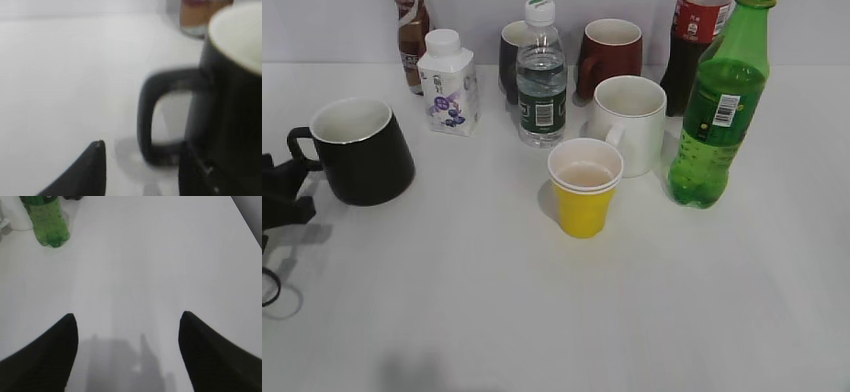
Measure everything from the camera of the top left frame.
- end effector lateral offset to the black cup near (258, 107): 4 cm right
